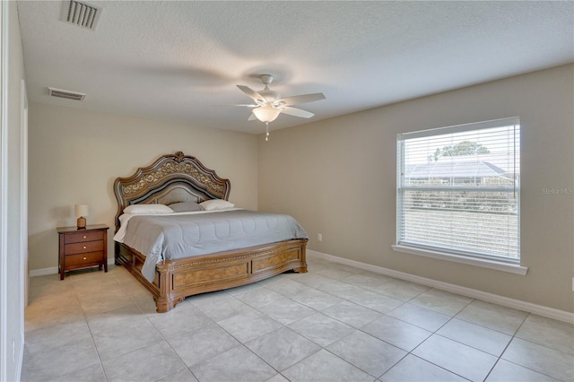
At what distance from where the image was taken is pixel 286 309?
3.04m

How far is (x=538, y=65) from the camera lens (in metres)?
2.83

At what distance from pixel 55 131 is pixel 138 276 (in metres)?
2.51

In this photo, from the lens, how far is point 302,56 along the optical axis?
2.63m

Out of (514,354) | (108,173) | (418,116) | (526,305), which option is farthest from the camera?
(108,173)

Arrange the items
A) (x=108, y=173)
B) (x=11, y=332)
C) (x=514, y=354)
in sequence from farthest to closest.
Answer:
(x=108, y=173)
(x=514, y=354)
(x=11, y=332)

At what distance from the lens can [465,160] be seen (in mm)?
3496

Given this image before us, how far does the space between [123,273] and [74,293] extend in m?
0.77

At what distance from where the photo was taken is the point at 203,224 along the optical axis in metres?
3.46

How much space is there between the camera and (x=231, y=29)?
2180mm

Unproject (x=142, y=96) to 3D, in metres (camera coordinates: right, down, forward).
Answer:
(-1.88, -1.23, 3.76)

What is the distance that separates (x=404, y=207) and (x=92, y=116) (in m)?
4.95

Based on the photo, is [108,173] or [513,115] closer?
[513,115]

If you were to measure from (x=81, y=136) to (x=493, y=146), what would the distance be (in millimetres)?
5642

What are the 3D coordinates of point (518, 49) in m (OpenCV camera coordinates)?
(2.01, -1.22, 2.51)

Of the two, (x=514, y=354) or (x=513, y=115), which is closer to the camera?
(x=514, y=354)

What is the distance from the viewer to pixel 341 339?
245 cm

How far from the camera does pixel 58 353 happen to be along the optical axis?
2.20m

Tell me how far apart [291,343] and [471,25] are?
2824 mm

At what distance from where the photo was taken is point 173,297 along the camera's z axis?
3.06m

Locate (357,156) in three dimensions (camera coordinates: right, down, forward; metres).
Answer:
(1.12, -0.55, 4.61)

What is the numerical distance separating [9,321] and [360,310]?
273 cm

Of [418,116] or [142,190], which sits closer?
[418,116]
